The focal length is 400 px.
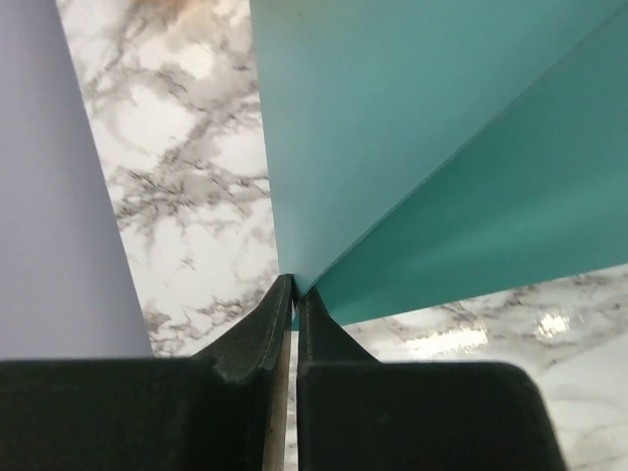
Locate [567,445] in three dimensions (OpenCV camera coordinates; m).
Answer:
(0.019, 0.016, 0.029)

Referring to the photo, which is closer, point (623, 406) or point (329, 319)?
point (329, 319)

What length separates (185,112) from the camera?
36.5 cm

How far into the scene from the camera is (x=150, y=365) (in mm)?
34

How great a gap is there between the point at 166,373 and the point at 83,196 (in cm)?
47.2

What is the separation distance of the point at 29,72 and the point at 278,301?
0.46 m

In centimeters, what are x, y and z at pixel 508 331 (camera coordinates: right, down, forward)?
(12.7, 6.3, 25.6)

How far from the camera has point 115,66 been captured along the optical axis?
15.81 inches

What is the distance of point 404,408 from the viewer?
31mm

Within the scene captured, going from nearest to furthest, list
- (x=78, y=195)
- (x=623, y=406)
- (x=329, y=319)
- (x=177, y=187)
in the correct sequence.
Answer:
(x=329, y=319) → (x=623, y=406) → (x=177, y=187) → (x=78, y=195)

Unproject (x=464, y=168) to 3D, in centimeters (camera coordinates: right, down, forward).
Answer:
(5.6, -2.5, 14.7)

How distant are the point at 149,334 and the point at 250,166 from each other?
0.22 m

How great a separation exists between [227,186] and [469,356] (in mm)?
238

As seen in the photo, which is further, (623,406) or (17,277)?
(17,277)

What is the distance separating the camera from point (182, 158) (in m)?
0.37

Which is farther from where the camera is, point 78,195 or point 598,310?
point 78,195

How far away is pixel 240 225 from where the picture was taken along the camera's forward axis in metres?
0.35

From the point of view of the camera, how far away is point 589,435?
240mm

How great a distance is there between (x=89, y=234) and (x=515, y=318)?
41.9 centimetres

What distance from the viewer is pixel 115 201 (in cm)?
42.4

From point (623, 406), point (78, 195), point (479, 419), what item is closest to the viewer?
point (479, 419)

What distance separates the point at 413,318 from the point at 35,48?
1.585 ft

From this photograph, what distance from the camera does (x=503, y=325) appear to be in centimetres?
25.7
